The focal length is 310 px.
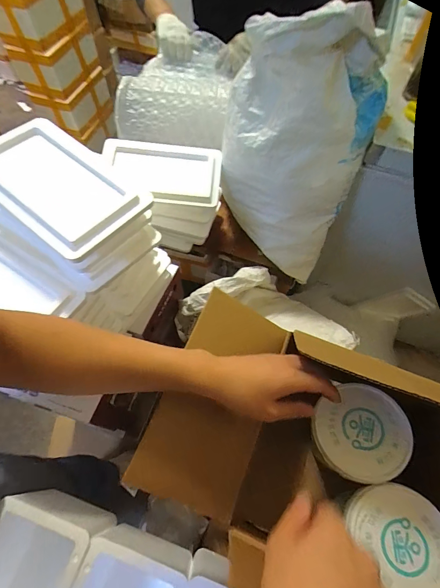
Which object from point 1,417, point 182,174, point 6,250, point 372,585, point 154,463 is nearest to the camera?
point 372,585

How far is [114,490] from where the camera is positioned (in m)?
1.02

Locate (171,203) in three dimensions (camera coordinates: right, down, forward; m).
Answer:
(-0.113, -0.209, 0.726)

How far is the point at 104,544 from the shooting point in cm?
47.0

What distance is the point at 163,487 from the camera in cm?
34.8

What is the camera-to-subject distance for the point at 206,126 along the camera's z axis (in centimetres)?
89.9

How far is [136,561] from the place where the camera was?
1.523 ft

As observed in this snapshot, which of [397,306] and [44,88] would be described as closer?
[397,306]

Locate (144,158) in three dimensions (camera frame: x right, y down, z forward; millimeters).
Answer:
(-187, -330, 772)

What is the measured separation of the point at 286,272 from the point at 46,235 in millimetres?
594

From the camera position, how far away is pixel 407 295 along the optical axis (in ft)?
3.33

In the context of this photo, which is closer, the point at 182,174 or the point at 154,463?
the point at 154,463

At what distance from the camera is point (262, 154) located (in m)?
0.65

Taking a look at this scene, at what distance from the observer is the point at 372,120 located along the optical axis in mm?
642

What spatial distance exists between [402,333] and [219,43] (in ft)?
4.01

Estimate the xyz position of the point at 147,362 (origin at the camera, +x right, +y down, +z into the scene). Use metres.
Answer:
(-0.077, 0.073, 0.325)

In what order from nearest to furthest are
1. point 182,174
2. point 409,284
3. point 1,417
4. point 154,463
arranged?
point 154,463, point 182,174, point 409,284, point 1,417

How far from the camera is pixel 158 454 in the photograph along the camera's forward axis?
36.2 centimetres

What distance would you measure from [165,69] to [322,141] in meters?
0.69

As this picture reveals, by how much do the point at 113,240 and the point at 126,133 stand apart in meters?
0.53

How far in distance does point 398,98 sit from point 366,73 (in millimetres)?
243

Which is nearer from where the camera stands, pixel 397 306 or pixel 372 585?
pixel 372 585

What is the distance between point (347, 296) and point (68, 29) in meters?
1.77
